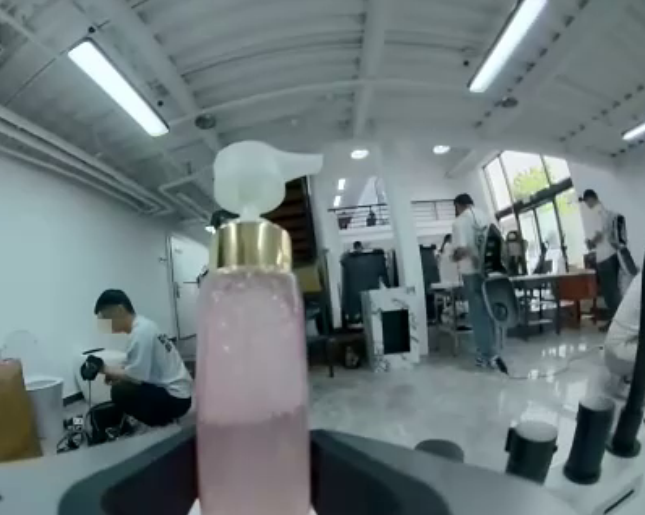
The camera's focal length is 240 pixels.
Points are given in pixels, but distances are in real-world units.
the point at (67, 182) to the point at (83, 237) dist: 0.69 meters
camera depth of the point at (78, 119): 1.63 meters
bottle pixel: (252, 460)
